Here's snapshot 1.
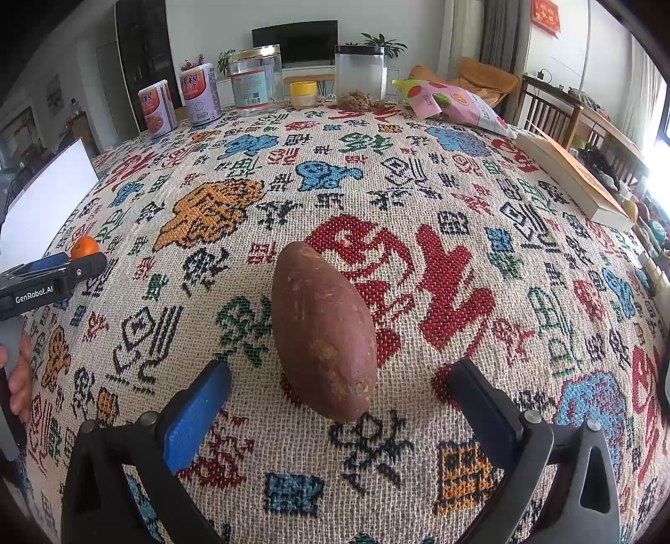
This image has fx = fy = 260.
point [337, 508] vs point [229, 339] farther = point [229, 339]
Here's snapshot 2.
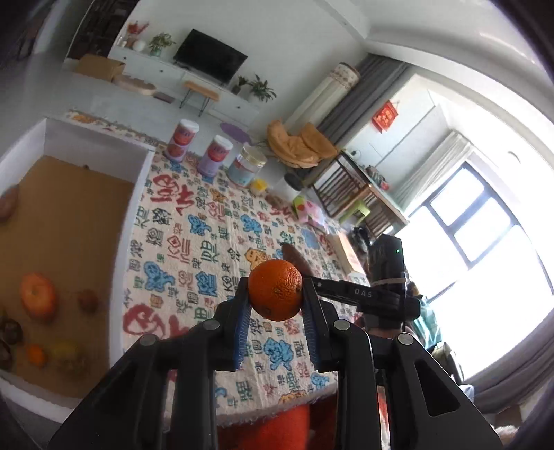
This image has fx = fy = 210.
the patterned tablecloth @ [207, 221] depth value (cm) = 50.2
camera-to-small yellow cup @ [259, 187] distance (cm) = 71.5
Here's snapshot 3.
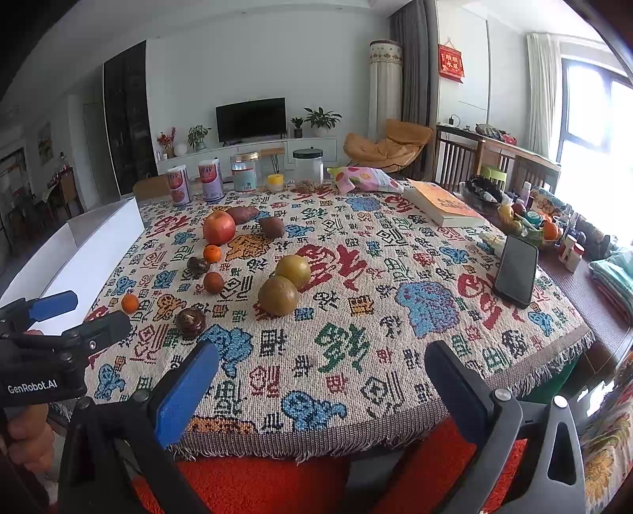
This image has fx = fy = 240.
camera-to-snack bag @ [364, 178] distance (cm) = 62.9
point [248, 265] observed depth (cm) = 38.6
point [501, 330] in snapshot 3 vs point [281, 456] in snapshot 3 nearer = point [281, 456] in snapshot 3
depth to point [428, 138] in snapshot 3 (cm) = 190.9
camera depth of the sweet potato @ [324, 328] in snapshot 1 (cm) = 8.5
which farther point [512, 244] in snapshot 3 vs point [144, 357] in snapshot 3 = point [512, 244] in snapshot 3
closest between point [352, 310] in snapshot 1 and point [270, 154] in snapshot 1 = point [352, 310] in snapshot 1
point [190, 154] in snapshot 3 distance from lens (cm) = 249.9
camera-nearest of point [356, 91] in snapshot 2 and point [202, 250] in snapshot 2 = point [202, 250] in snapshot 2
